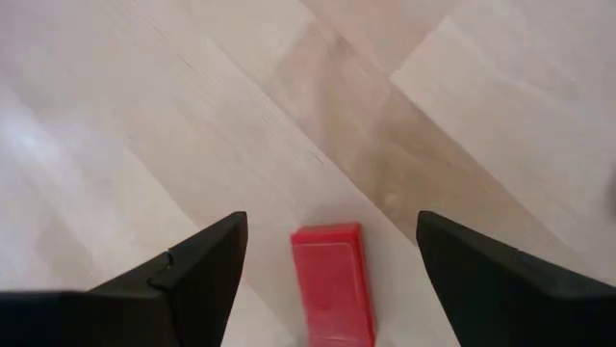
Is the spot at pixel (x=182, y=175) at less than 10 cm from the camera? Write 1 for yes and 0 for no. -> 0
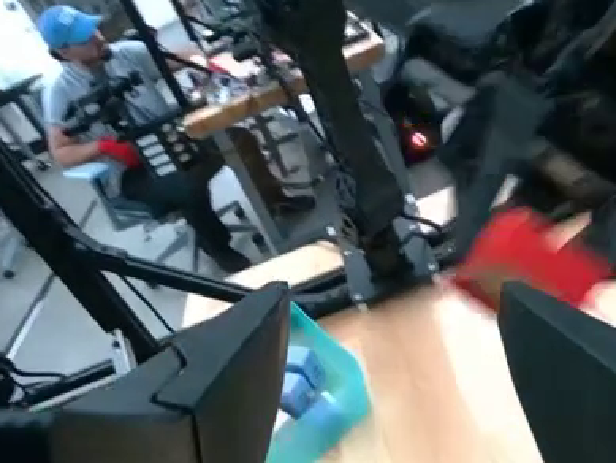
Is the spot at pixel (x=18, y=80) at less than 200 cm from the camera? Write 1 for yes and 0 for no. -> 0
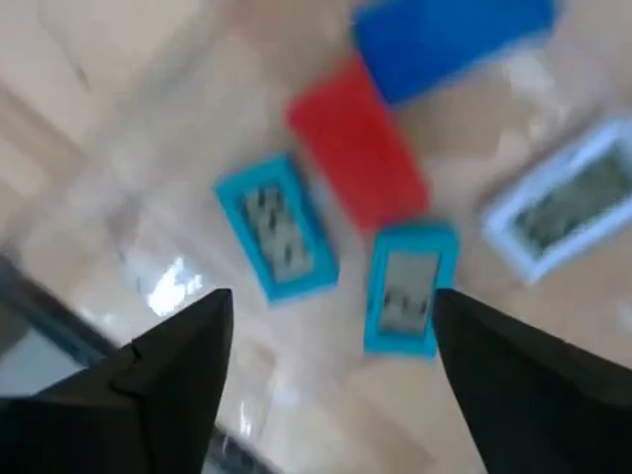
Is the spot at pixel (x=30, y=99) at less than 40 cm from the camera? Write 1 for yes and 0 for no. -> 1
